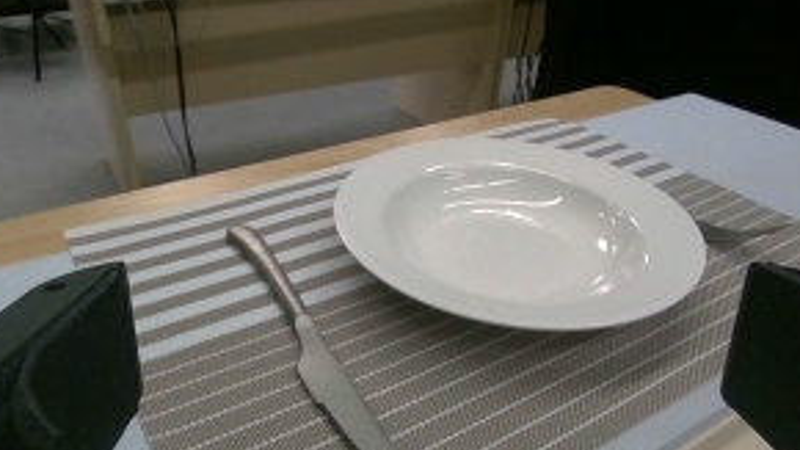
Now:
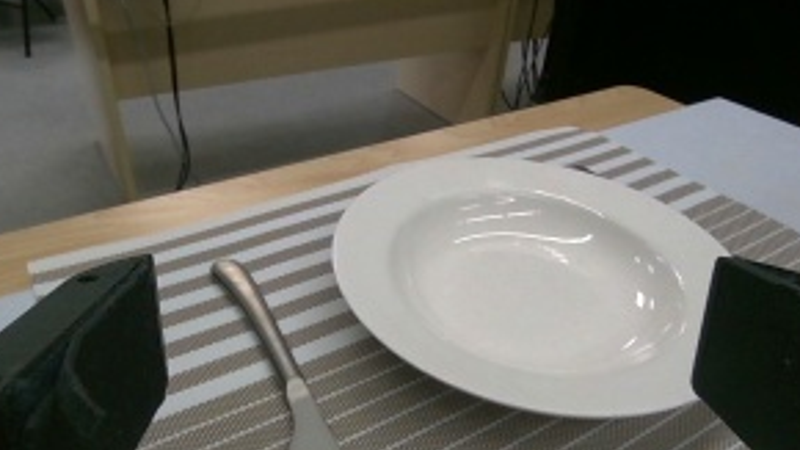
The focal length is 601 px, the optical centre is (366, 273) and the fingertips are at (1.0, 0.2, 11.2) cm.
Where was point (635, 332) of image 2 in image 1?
[601, 270]
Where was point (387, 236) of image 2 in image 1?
[383, 202]
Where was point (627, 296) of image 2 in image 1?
[593, 244]
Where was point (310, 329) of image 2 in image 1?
[316, 279]
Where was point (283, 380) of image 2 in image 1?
[292, 317]
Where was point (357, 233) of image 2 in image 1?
[356, 200]
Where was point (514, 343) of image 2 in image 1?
[497, 285]
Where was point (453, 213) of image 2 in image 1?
[441, 184]
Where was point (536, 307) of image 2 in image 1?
[515, 257]
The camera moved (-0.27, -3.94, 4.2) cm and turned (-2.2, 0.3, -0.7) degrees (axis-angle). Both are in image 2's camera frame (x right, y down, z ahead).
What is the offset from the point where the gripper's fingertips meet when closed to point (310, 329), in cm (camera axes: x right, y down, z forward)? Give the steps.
In image 1: (316, 279)
Lens distortion: small
Corrected for the turn = (316, 279) rotated by (2.2, -0.3, 0.7) degrees = (313, 255)
Disparity in y = 255 − 329 = -74 px
Pixels from centre = 255 − 273 = -18 px
Depth = (focal length × move down − pixels from centre × move ahead) ÷ disparity = (601 × (-3.94) − (-18) × 4.2) ÷ (-74) = (-2367.94 − (-75.6)) ÷ (-74) = -2292.34 ÷ (-74) = 31.0 cm
Right of the camera = (x − centre x) × depth ÷ focal length = (310 − 366) × 31.0 ÷ 601 = -2.9 cm
Down from the camera = (y − centre y) × depth ÷ focal length = (329 − 273) × 31.0 ÷ 601 = 2.9 cm
Offset = (right, down, depth) − fingertips = (-2.9, 2.9, 31.0) − (1.0, 0.2, 11.2) = (-3.9, 2.7, 19.8) cm
If I closed now, would that point be between the fingertips? no
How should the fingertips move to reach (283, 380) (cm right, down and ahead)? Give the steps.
In image 1: (292, 317)
Lens distortion: small
Corrected for the turn = (292, 317) rotated by (2.2, -0.3, 0.7) degrees = (289, 293)
Disparity in y = 293 − 380 = -87 px
Pixels from centre = 293 − 273 = 20 px
Depth = (focal length × move down − pixels from centre × move ahead) ÷ disparity = (601 × (-3.94) − 20 × 4.2) ÷ (-87) = (-2367.94 − 84) ÷ (-87) = -2451.94 ÷ (-87) = 28.2 cm
Right of the camera = (x − centre x) × depth ÷ focal length = (283 − 366) × 28.2 ÷ 601 = -3.9 cm
Down from the camera = (y − centre y) × depth ÷ focal length = (380 − 273) × 28.2 ÷ 601 = 5.0 cm
Offset = (right, down, depth) − fingertips = (-3.9, 5.0, 28.2) − (1.0, 0.2, 11.2) = (-4.9, 4.8, 17.0) cm
If I closed now, would that point be between the fingertips? no
